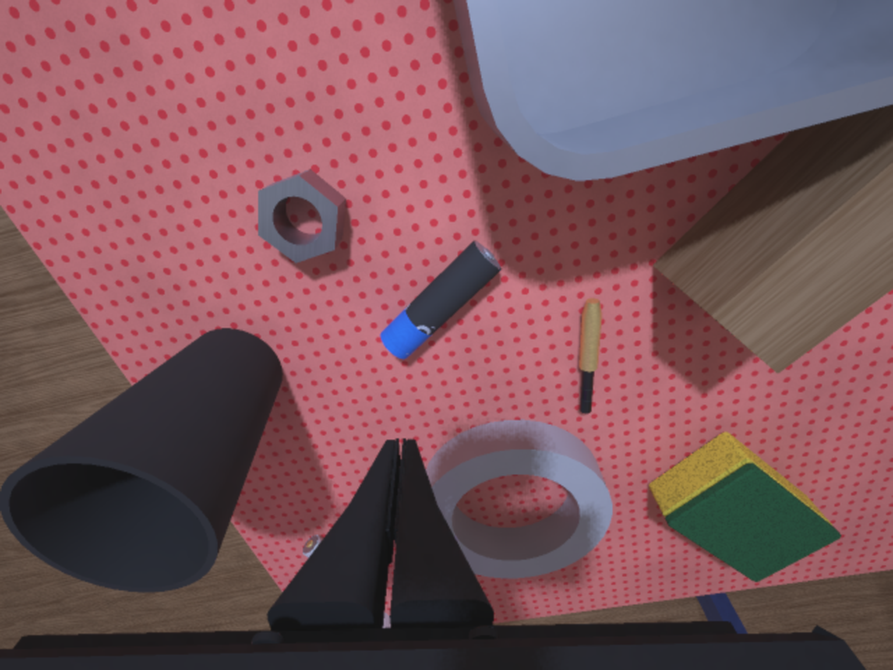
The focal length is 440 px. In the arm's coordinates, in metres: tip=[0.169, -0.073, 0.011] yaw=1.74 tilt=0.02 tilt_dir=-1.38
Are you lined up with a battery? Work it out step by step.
Battery: at (440, 300)
Spot straight below the gripper: (420, 306)
Error right in the picture ≈ 0.010 m
Error up in the picture ≈ 0.003 m
Picture right, in the arm's axes = (cos(yaw), sin(yaw)) = (cos(1.74), sin(1.74)) = (-0.168, 0.986)
Picture up, in the arm's axes = (-sin(yaw), cos(yaw)) = (-0.986, -0.168)
Move = error right × picture right + error up × picture up = 0.010 × (-0.168, 0.986) + 0.003 × (-0.986, -0.168) = (-0.005, 0.009) m
New position = tip + move = (0.169, -0.073) + (-0.005, 0.009) = (0.164, -0.064) m
Distance to move = √((-0.005)² + 0.009²) = 0.010 m
Lined up (within 0.02 m)? 0.010 < 0.02, so yes
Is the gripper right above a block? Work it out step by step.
Block: at (797, 239)
Spot straight below the gripper: (420, 306)
Error right in the picture ≈ 0.132 m
Error up in the picture ≈ 0.042 m
Picture right, in the arm's axes = (cos(yaw), sin(yaw)) = (cos(1.74), sin(1.74)) = (-0.168, 0.986)
Picture up, in the arm's axes = (-sin(yaw), cos(yaw)) = (-0.986, -0.168)
Move = error right × picture right + error up × picture up = 0.132 × (-0.168, 0.986) + 0.042 × (-0.986, -0.168) = (-0.064, 0.123) m
New position = tip + move = (0.169, -0.073) + (-0.064, 0.123) = (0.105, 0.050) m
Distance to move = √((-0.064)² + 0.123²) = 0.139 m
Lined up (within 0.02 m)? 0.139 ≥ 0.02, so no
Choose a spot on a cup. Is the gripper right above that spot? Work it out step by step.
Cup: at (163, 443)
Spot straight below the gripper: (420, 306)
Error right in the picture ≈ -0.082 m
Error up in the picture ≈ -0.017 m
Picture right, in the arm's axes = (cos(yaw), sin(yaw)) = (cos(1.74), sin(1.74)) = (-0.168, 0.986)
Picture up, in the arm's axes = (-sin(yaw), cos(yaw)) = (-0.986, -0.168)
Move = error right × picture right + error up × picture up = -0.082 × (-0.168, 0.986) + (-0.017) × (-0.986, -0.168) = (0.031, -0.078) m
New position = tip + move = (0.169, -0.073) + (0.031, -0.078) = (0.200, -0.151) m
Distance to move = √(0.031² + (-0.078)²) = 0.084 m
Lined up (within 0.02 m)? 0.084 ≥ 0.02, so no
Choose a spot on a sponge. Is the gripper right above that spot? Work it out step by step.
Sponge: at (741, 510)
Spot straight below the gripper: (420, 306)
Error right in the picture ≈ 0.178 m
Error up in the picture ≈ -0.118 m
Picture right, in the arm's axes = (cos(yaw), sin(yaw)) = (cos(1.74), sin(1.74)) = (-0.168, 0.986)
Picture up, in the arm's axes = (-sin(yaw), cos(yaw)) = (-0.986, -0.168)
Move = error right × picture right + error up × picture up = 0.178 × (-0.168, 0.986) + (-0.118) × (-0.986, -0.168) = (0.086, 0.195) m
New position = tip + move = (0.169, -0.073) + (0.086, 0.195) = (0.255, 0.122) m
Distance to move = √(0.086² + 0.195²) = 0.213 m
Lined up (within 0.02 m)? 0.213 ≥ 0.02, so no
